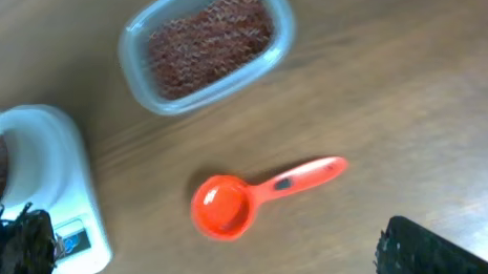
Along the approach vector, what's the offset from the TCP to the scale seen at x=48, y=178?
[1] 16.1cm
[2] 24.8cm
2
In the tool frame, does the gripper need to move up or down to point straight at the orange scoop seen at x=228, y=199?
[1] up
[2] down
2
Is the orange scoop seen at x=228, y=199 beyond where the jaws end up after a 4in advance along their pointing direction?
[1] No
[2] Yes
2
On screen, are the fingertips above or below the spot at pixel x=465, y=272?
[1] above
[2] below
1
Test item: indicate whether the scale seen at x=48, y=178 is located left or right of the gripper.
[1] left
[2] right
1
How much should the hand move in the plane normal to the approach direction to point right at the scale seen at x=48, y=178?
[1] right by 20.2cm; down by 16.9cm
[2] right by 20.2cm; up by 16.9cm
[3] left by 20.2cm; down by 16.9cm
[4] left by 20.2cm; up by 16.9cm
3
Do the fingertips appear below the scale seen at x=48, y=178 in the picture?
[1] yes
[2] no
1
